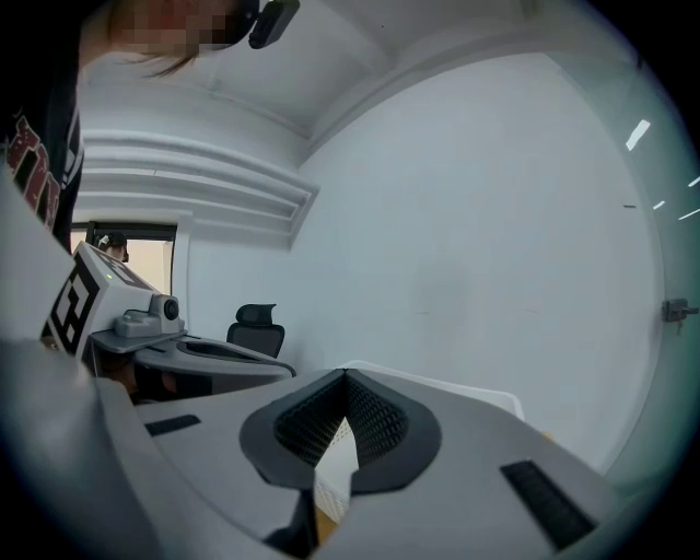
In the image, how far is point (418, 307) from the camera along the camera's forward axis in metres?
0.762

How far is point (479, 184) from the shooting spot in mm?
548

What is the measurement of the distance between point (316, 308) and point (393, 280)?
0.690 metres

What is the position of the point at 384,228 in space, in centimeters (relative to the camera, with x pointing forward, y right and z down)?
(88.3, 19.5, -31.9)

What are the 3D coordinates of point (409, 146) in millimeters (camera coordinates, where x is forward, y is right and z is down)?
(745, 341, -790)

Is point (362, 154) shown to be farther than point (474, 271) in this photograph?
Yes

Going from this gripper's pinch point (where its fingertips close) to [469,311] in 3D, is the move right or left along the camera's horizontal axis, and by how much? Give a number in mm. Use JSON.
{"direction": "right", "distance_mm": 514}

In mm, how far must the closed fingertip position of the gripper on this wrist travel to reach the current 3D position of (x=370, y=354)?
926

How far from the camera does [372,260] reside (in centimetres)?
93.8

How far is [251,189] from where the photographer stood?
1.201 m

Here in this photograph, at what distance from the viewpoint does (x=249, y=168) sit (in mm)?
888

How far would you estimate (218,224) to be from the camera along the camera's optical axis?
1.124 m

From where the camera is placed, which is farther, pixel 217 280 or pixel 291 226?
pixel 291 226

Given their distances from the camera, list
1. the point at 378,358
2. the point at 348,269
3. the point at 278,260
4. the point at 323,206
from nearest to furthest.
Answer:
the point at 378,358 < the point at 348,269 < the point at 323,206 < the point at 278,260

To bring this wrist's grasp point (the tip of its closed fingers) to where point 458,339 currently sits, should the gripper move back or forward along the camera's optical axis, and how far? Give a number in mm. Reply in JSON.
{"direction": "forward", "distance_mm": 524}

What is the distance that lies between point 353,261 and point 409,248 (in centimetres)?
36.6

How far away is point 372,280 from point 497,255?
24.53 inches

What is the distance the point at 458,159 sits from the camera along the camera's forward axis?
589 millimetres

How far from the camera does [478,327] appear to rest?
1.898ft

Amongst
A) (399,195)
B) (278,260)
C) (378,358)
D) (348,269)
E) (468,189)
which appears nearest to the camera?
(468,189)

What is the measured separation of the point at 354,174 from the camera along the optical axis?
3.328 ft

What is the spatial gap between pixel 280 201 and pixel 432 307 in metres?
1.537

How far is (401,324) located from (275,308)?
46.60 inches

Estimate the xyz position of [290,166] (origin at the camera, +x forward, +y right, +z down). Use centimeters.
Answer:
(149.0, -62.7, -126.4)

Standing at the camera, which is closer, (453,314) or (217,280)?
(453,314)

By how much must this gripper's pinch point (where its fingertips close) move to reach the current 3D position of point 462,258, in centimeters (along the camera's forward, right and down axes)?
(52.0, 49.1, -16.8)

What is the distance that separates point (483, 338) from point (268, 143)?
2312 mm
